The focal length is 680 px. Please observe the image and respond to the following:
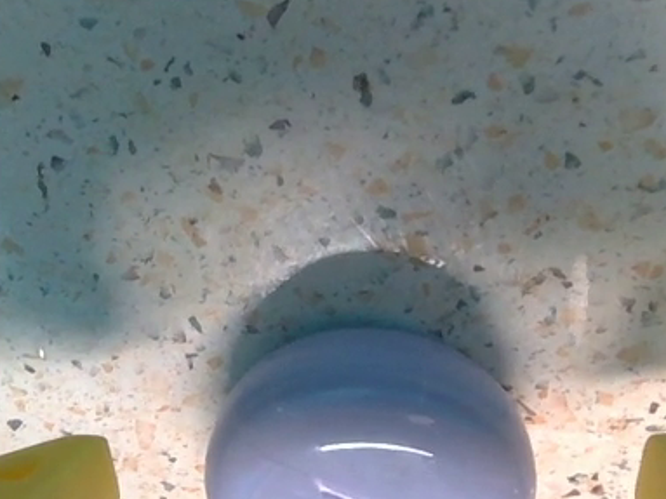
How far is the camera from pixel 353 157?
9.1cm

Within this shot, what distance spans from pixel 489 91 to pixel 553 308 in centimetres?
3.5

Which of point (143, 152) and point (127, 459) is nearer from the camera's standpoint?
point (143, 152)

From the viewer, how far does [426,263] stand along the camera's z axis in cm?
9.8

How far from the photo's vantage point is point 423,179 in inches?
3.61

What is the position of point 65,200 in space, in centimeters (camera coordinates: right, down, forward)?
(-3.8, -0.7, 9.9)

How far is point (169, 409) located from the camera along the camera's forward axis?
0.117 meters

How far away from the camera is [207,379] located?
0.371 ft

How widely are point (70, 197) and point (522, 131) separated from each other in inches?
2.51

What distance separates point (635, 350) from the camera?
0.102 metres

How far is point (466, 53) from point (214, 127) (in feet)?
0.113

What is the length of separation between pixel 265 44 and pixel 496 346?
5.6 cm

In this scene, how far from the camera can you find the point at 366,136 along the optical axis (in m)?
0.090

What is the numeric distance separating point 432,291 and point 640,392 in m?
0.038

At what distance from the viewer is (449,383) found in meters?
0.096

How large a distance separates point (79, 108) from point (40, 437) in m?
0.063

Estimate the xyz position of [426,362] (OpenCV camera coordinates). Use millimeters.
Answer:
(13, 16, 98)

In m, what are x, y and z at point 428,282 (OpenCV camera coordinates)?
(0.014, 0.005, 0.100)

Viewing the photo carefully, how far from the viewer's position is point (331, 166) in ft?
0.303
